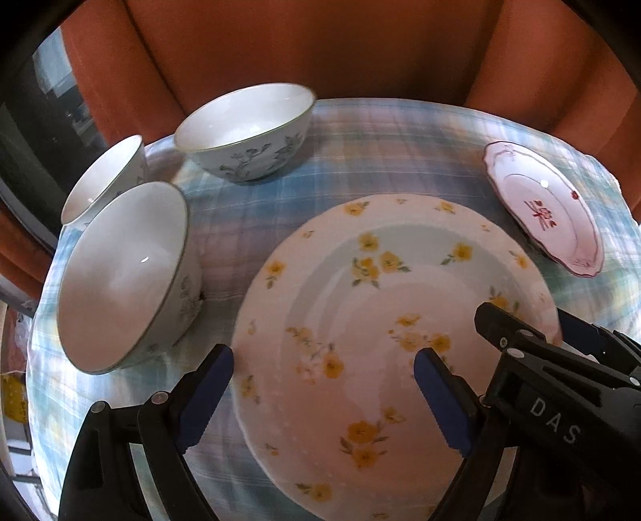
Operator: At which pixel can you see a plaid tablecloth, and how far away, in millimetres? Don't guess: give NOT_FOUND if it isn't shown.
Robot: (x=401, y=152), 223 mm
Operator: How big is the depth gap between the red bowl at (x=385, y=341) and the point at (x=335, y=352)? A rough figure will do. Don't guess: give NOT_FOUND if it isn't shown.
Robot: NOT_FOUND
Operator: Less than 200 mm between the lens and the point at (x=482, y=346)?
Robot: yes
